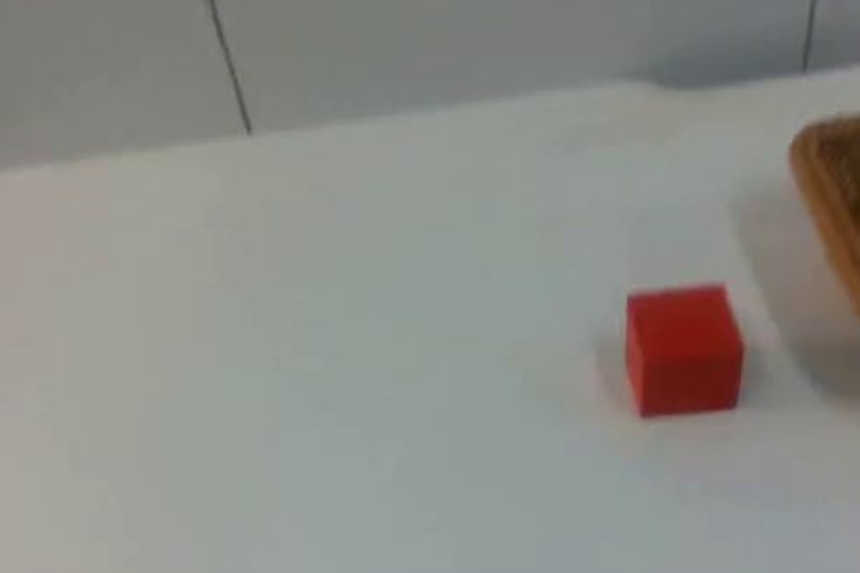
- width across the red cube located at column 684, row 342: 5.6 cm
